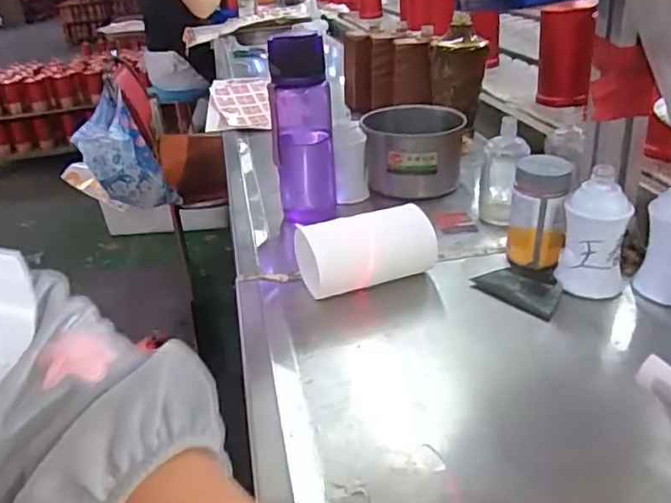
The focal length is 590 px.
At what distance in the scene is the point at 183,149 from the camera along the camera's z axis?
1.577 m

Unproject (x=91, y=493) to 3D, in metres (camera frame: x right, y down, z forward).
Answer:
(-0.098, 0.096, 0.238)

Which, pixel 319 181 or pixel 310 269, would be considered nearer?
pixel 310 269

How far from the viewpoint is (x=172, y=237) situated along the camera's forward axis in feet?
7.518

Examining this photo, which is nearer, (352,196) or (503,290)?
(503,290)

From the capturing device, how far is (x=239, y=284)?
2.022 feet

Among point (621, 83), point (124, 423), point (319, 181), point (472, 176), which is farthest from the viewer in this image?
point (472, 176)

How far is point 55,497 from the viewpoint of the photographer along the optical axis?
235mm

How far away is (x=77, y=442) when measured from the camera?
240 mm

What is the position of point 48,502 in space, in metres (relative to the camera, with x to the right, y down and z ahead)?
(-0.113, 0.099, 0.235)

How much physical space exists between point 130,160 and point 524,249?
1.039 m

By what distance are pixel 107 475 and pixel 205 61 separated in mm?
2372

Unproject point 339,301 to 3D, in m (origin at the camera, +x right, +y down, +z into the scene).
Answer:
(0.003, 0.049, 0.589)

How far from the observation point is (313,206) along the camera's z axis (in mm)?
778

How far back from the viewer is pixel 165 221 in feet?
7.368

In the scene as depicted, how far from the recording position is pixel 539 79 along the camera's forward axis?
1060 millimetres

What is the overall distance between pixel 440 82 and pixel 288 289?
0.491 metres

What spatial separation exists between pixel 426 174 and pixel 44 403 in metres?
0.582

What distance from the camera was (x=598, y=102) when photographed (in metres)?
0.573

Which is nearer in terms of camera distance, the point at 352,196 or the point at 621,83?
the point at 621,83

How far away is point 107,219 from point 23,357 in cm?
216.6

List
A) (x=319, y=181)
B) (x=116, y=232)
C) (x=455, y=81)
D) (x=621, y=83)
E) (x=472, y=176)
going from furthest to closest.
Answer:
1. (x=116, y=232)
2. (x=455, y=81)
3. (x=472, y=176)
4. (x=319, y=181)
5. (x=621, y=83)

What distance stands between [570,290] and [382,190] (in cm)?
28.5
